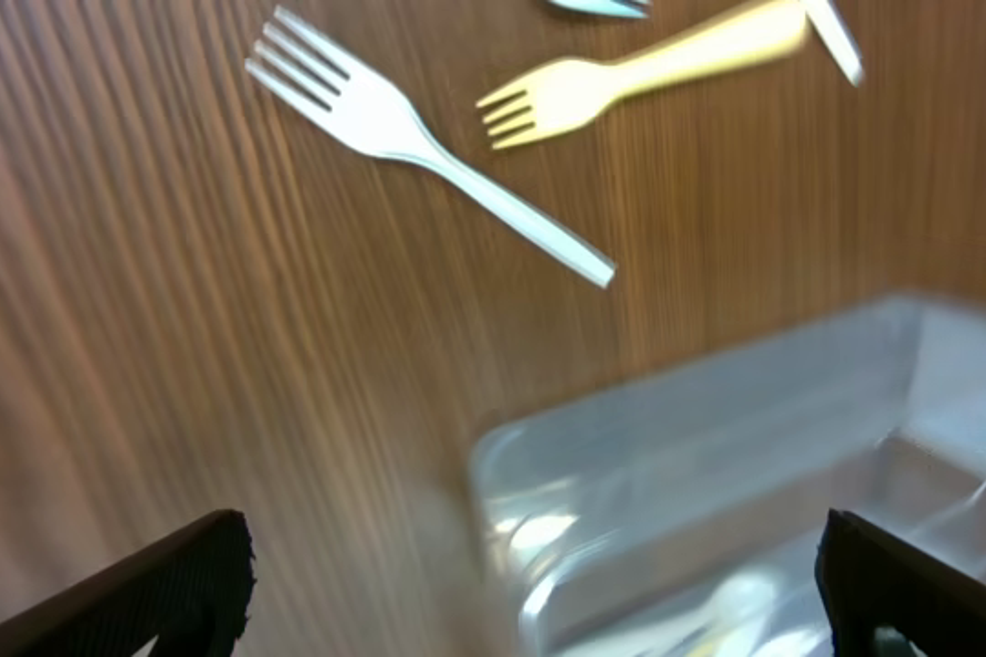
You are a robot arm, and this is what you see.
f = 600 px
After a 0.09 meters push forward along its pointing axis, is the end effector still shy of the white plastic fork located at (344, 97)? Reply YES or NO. YES
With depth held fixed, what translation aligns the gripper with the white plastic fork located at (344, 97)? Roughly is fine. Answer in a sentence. Shift 0.07 meters to the left and 0.05 meters up.
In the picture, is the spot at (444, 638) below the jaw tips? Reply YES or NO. YES.
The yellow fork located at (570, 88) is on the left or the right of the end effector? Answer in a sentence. I'm going with right.
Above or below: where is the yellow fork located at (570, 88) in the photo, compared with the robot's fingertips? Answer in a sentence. In the photo, the yellow fork located at (570, 88) is above the robot's fingertips.
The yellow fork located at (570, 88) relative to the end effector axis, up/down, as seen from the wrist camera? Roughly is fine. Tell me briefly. Should be 0.06 meters up.
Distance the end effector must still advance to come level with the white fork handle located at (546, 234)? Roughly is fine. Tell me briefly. Estimated 0.18 meters.
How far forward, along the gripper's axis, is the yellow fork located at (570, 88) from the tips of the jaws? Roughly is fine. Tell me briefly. Around 0.18 meters to go.
